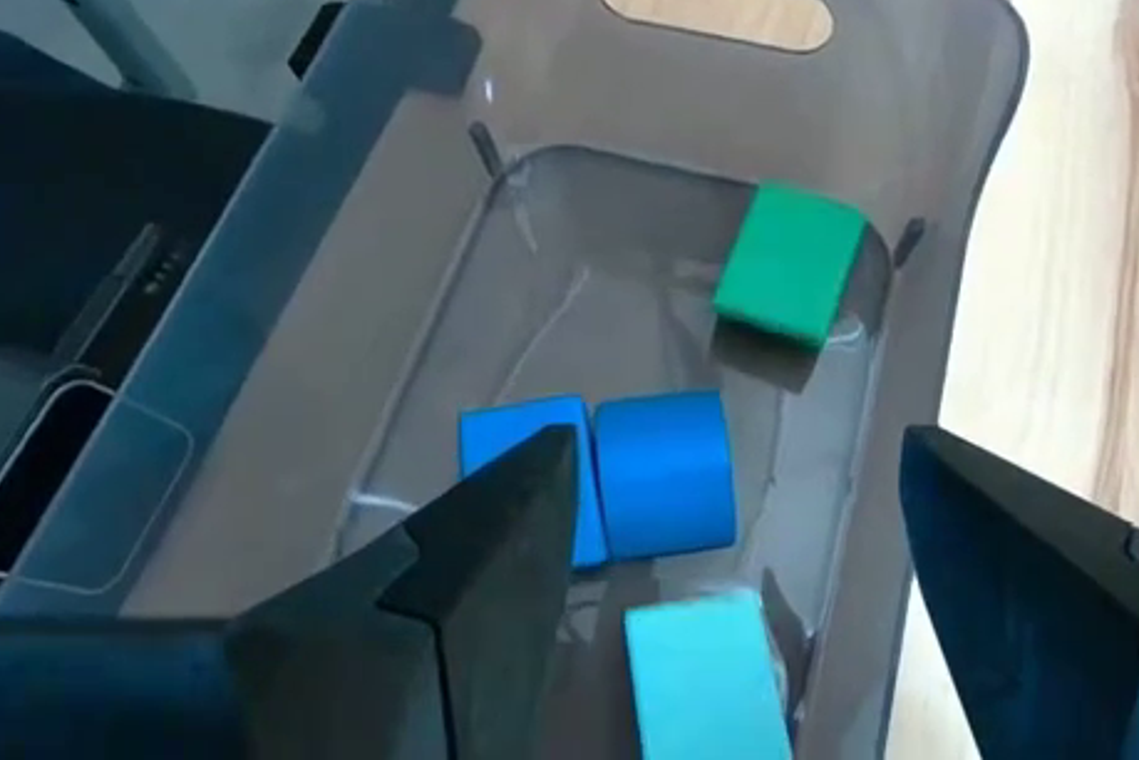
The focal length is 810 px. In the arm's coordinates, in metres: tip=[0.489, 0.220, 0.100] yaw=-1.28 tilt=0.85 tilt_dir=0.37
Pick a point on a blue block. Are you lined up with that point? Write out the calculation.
Blue block: pixel (663, 470)
Where the gripper would land if lowered straight down: (747, 576)
Offset right in the picture ≈ -0.018 m
Offset up in the picture ≈ 0.018 m
Picture right, in the arm's axes = (cos(yaw), sin(yaw)) = (cos(-1.28), sin(-1.28)) = (0.287, -0.958)
Picture up, in the arm's axes = (-sin(yaw), cos(yaw)) = (0.958, 0.287)
Move = offset right × picture right + offset up × picture up = -0.018 × (0.287, -0.958) + 0.018 × (0.958, 0.287) = (0.012, 0.022) m
Goal = tip + move = (0.489, 0.220) + (0.012, 0.022) = (0.501, 0.242) m
Length of the move = √(0.012² + 0.022²) = 0.025 m
Lined up (within 0.02 m)? 0.025 ≥ 0.02, so no
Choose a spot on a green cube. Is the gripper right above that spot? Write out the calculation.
Green cube: pixel (785, 279)
Where the gripper would land if lowered straight down: (747, 576)
Offset right in the picture ≈ 0.013 m
Offset up in the picture ≈ 0.066 m
Picture right, in the arm's axes = (cos(yaw), sin(yaw)) = (cos(-1.28), sin(-1.28)) = (0.287, -0.958)
Picture up, in the arm's axes = (-sin(yaw), cos(yaw)) = (0.958, 0.287)
Move = offset right × picture right + offset up × picture up = 0.013 × (0.287, -0.958) + 0.066 × (0.958, 0.287) = (0.067, 0.006) m
Goal = tip + move = (0.489, 0.220) + (0.067, 0.006) = (0.556, 0.226) m
Length of the move = √(0.067² + 0.006²) = 0.067 m
Lined up (within 0.02 m)? 0.067 ≥ 0.02, so no
